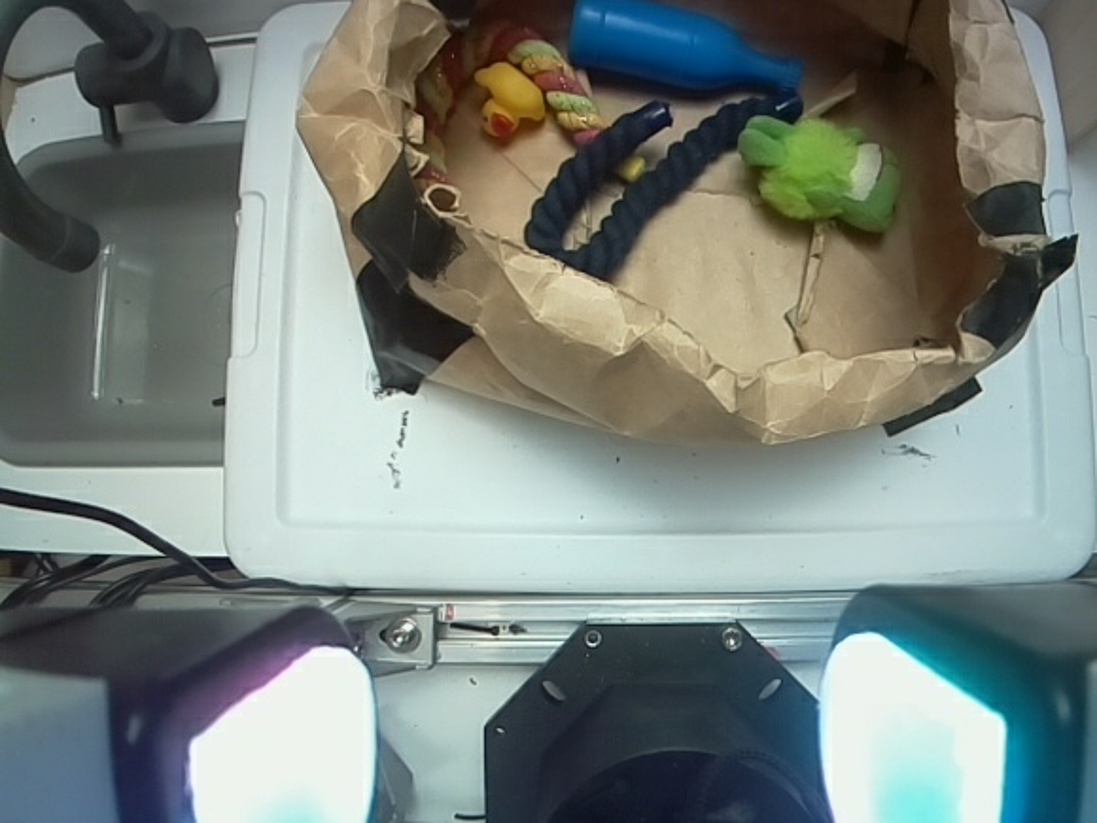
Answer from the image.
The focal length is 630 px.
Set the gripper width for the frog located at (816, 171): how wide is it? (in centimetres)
Approx. 4.7 cm
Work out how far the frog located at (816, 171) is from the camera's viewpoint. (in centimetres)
Approx. 27.4 cm
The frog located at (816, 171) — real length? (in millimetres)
Approx. 71 mm
